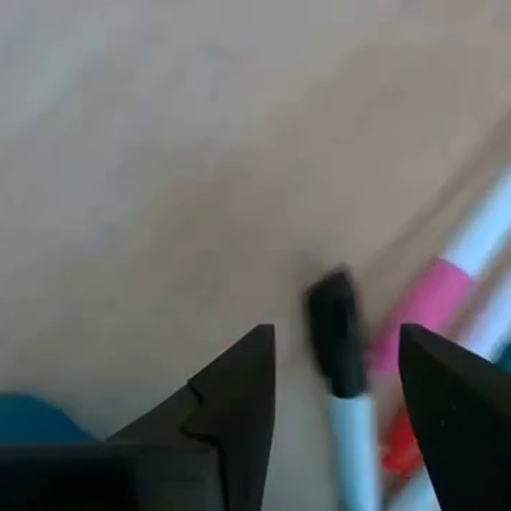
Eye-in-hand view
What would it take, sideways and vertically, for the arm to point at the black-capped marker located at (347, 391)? Right by 0.7 centimetres; down by 2.7 centimetres
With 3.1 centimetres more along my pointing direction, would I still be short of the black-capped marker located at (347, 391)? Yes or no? No
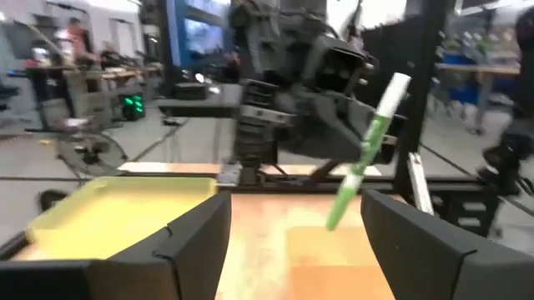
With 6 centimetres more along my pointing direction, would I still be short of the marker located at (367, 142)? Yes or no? Yes
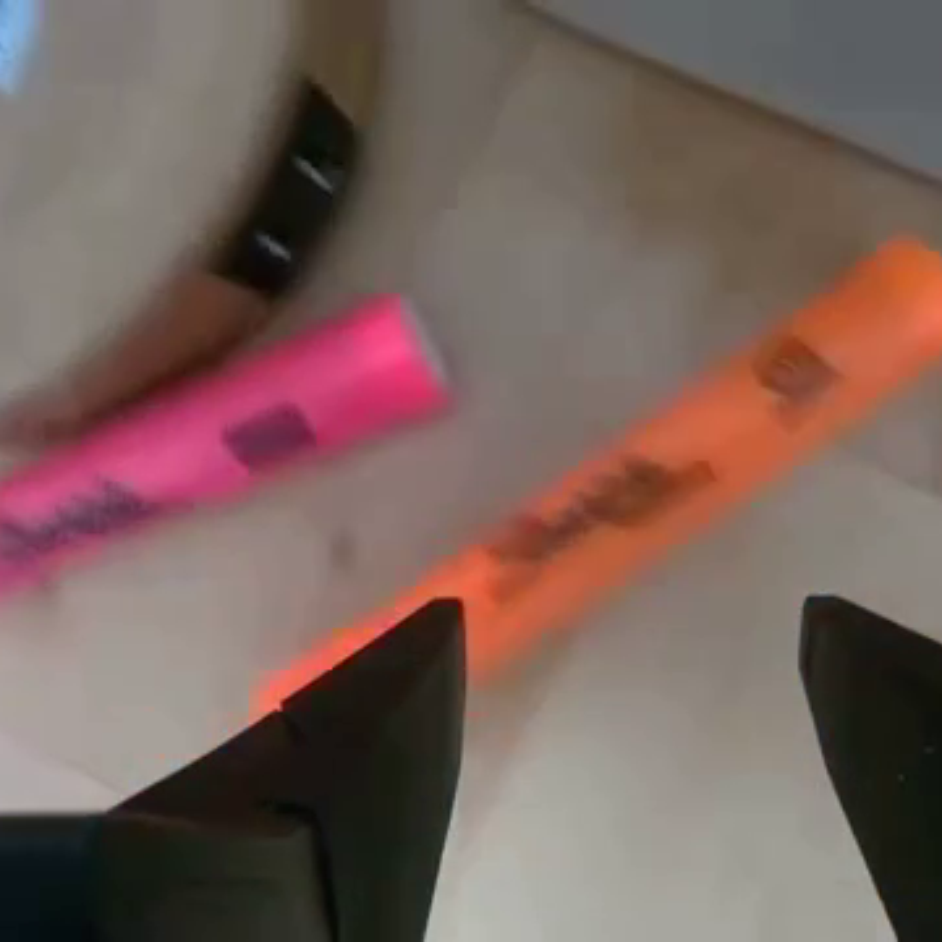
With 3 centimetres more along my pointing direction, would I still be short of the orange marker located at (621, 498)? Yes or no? No
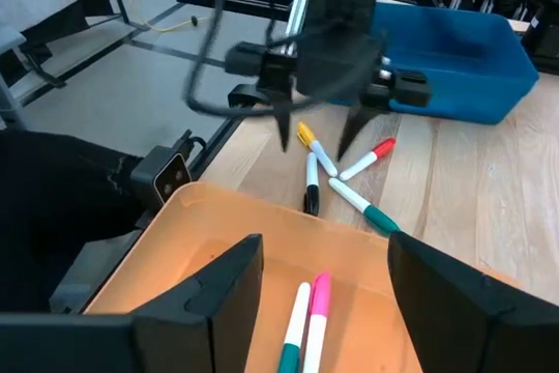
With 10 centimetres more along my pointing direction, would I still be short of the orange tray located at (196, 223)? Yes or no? Yes
